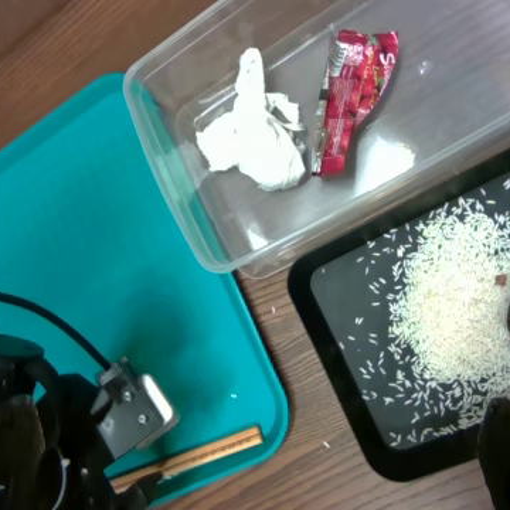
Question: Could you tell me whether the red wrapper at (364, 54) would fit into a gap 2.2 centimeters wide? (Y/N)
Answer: N

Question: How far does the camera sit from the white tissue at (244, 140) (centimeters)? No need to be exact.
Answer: Roughly 39 centimeters

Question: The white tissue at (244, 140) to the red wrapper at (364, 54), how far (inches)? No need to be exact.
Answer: Roughly 5 inches

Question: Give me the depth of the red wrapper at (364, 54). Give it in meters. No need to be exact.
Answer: Roughly 0.38 meters

